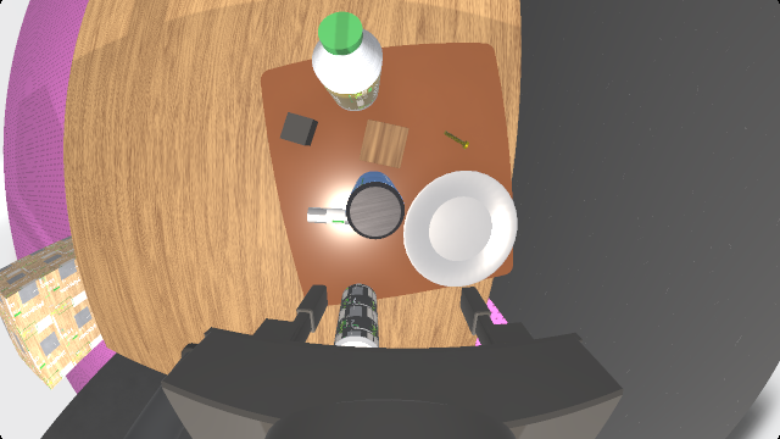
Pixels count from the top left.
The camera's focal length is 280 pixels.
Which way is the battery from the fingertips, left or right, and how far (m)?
left: 0.089

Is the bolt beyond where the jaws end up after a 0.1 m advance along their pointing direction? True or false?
true

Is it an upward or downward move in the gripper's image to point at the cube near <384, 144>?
up

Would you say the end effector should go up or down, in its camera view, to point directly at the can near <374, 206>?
up

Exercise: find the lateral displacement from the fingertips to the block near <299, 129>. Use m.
left: 0.117

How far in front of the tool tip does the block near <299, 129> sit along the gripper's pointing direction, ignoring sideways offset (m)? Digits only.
0.200

